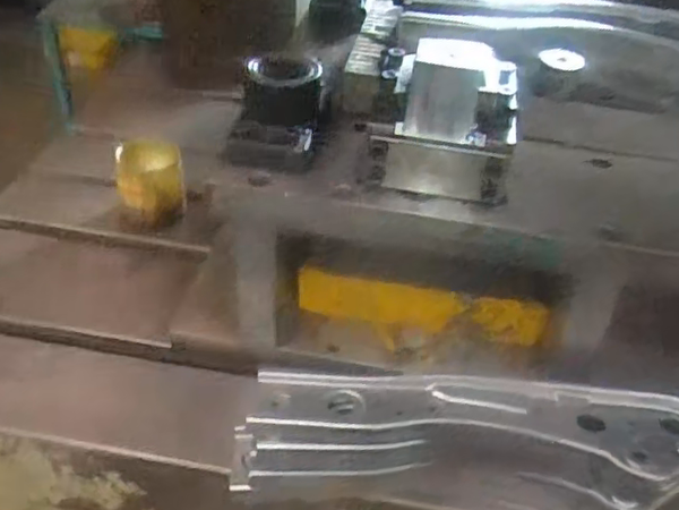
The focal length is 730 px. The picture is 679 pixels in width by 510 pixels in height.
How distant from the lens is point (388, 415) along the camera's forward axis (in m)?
0.658

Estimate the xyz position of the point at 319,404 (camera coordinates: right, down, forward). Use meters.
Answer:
(-0.018, 0.136, 0.663)

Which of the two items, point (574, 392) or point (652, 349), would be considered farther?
point (652, 349)

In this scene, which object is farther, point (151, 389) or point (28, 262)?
point (28, 262)

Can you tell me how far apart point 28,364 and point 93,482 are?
14.7 centimetres

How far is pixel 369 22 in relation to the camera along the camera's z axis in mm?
822

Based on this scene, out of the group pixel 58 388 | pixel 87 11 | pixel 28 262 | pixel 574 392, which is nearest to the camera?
pixel 574 392

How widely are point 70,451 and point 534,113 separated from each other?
1.845 feet

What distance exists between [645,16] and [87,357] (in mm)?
733

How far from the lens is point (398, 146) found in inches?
24.73

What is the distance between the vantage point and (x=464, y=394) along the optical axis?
673 mm

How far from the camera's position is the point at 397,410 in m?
0.658

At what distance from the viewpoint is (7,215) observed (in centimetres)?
93.5

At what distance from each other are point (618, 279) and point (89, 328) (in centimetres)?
56.2

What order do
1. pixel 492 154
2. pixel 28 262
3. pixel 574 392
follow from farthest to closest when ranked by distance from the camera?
pixel 28 262 → pixel 574 392 → pixel 492 154

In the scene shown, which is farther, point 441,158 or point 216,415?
point 216,415

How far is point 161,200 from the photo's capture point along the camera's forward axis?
0.937m

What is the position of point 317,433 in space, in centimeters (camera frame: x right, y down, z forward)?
(-2.0, 15.9, 65.0)

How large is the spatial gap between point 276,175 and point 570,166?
311mm

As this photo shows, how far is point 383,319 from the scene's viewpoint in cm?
78.2

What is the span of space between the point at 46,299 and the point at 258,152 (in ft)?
1.185

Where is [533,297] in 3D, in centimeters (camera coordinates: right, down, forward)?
(22.7, 5.0, 84.1)

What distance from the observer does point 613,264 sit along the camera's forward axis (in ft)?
2.172
